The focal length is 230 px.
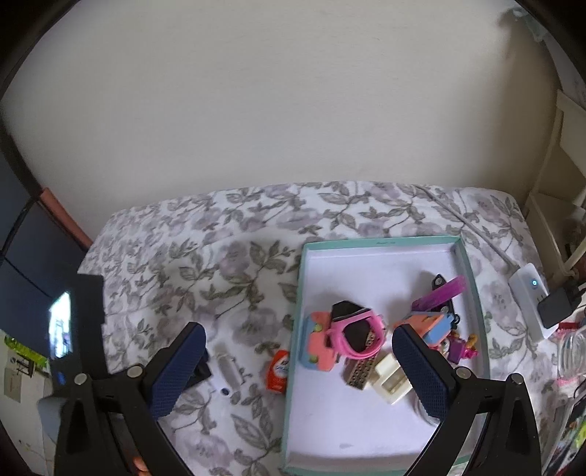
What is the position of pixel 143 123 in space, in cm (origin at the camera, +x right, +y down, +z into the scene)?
(-37.1, -32.5, 37.8)

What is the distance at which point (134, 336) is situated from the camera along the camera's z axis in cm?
32.1

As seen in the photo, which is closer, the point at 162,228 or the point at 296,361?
the point at 296,361

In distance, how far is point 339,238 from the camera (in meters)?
0.335

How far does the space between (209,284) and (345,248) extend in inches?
8.69

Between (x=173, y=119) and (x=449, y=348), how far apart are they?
0.615m

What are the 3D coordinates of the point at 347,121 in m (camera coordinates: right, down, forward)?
(0.086, -0.234, 0.330)

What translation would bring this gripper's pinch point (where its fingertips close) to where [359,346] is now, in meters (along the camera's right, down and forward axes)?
(0.064, 0.056, 0.088)

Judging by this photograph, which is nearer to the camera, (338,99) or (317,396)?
(317,396)

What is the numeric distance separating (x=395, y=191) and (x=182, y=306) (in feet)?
1.365

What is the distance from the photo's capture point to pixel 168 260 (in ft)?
1.334

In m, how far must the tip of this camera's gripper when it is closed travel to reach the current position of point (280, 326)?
0.162

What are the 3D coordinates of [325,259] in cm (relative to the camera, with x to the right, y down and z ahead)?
(4.0, 0.2, 31.8)

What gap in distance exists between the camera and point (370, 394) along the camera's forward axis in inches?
8.07

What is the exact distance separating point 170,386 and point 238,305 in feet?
0.815

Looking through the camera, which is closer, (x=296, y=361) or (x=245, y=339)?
(x=296, y=361)

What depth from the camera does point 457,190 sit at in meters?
0.335

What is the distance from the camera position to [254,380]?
0.247 meters

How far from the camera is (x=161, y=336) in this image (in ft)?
1.018

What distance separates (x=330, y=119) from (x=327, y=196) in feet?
0.462

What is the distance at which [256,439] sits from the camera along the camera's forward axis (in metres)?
0.201

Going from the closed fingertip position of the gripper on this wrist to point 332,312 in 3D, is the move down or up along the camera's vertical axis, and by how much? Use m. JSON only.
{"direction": "down", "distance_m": 0.025}

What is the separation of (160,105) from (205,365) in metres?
0.514

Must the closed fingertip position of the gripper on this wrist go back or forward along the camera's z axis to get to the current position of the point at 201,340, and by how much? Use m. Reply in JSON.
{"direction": "back", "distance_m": 0.030}

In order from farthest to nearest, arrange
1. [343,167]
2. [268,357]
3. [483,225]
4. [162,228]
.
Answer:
1. [162,228]
2. [343,167]
3. [483,225]
4. [268,357]

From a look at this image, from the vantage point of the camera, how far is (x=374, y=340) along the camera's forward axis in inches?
8.72

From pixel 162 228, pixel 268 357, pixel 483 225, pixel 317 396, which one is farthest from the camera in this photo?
pixel 162 228
